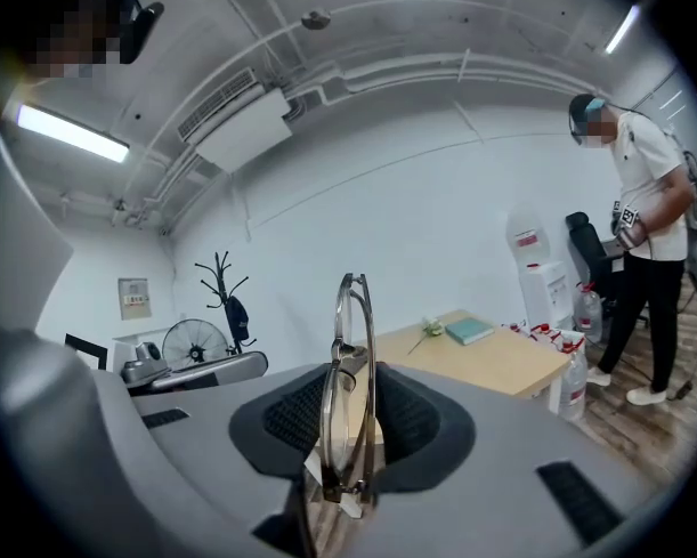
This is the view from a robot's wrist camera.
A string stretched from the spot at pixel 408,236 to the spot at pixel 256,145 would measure 1.98 meters.
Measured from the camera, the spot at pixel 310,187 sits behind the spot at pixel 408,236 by 0.26 meters.
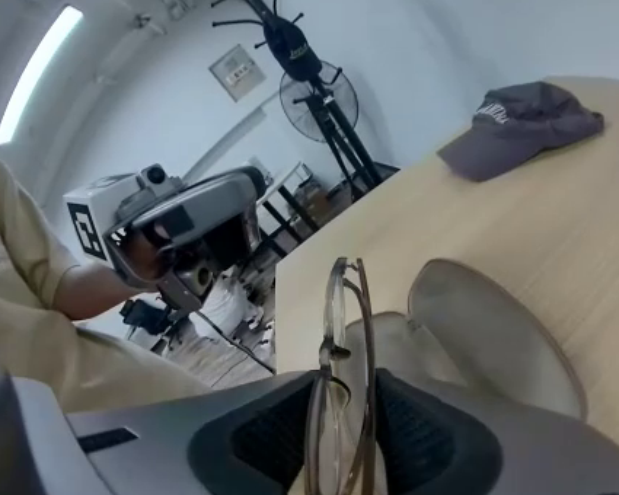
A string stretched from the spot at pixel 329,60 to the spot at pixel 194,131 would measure 1.96 meters.
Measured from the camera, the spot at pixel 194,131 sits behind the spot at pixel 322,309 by 2.43 meters.
